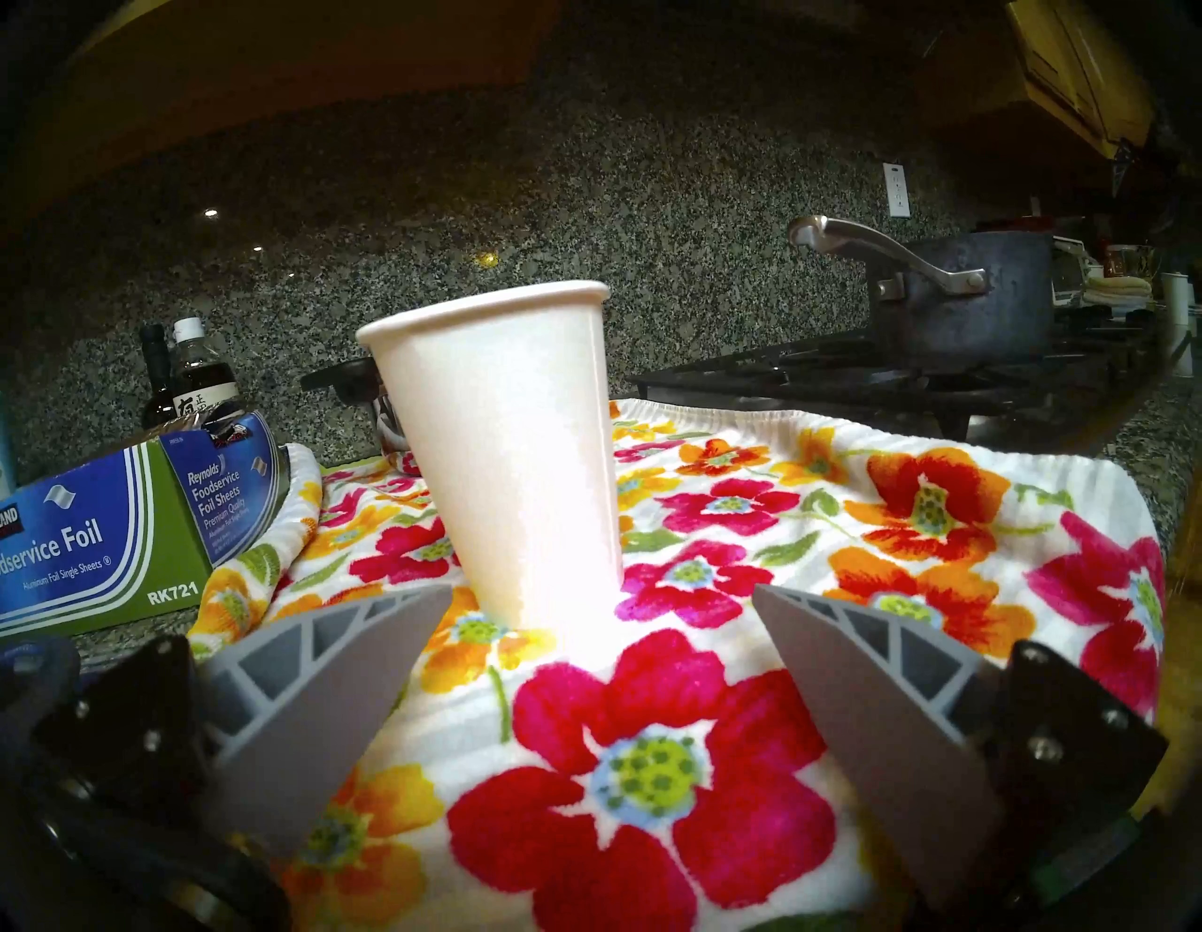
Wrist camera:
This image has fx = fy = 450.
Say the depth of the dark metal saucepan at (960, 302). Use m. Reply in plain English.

The dark metal saucepan at (960, 302) is at a depth of 0.278 meters.

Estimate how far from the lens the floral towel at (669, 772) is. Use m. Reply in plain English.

Measured from the camera, the floral towel at (669, 772) is 0.092 meters away.

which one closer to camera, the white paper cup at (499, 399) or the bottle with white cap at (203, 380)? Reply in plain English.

Depth-wise, of the white paper cup at (499, 399) and the bottle with white cap at (203, 380), the nearer is the white paper cup.

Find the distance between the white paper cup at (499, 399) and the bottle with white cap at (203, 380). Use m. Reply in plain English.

The Euclidean distance from the white paper cup at (499, 399) to the bottle with white cap at (203, 380) measures 0.474 meters.

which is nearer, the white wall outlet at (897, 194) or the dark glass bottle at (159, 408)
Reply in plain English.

Of the dark glass bottle at (159, 408) and the white wall outlet at (897, 194), the one nearer the lens is the dark glass bottle.

